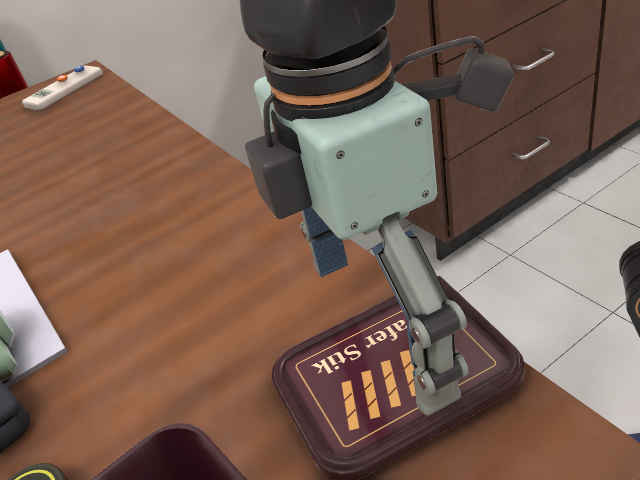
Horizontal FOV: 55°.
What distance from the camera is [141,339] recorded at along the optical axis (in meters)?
0.54

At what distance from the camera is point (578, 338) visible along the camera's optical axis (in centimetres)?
138.2

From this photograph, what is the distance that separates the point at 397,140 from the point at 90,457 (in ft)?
1.11

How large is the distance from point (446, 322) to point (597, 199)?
63.52 inches

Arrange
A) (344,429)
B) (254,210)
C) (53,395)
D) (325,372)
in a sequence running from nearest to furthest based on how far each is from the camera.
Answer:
(344,429) < (325,372) < (53,395) < (254,210)

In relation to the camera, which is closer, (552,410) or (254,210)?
(552,410)

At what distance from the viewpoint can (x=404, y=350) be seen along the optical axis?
45.5cm

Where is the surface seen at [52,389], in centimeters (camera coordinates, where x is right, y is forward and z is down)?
(-22.7, 51.7, 12.7)

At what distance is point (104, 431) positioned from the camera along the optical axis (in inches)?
18.58

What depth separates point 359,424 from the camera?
41.4 centimetres

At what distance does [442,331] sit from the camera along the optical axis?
0.31 m

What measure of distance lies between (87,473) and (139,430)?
1.79 inches

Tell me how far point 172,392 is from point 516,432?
10.36 inches

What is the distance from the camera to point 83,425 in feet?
1.58

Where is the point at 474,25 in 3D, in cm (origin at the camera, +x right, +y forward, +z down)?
(32.6, 128.3, -45.2)

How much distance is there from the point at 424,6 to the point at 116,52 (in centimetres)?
70.9

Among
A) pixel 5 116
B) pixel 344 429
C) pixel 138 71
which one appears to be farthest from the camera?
pixel 138 71

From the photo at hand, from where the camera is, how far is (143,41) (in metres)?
1.44

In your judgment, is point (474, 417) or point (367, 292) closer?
point (474, 417)

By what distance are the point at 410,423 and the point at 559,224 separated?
142.6 centimetres

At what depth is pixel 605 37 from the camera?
1.57 metres

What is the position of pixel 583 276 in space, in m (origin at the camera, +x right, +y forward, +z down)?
(0.659, 1.523, 0.091)

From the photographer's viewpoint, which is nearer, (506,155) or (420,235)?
(506,155)
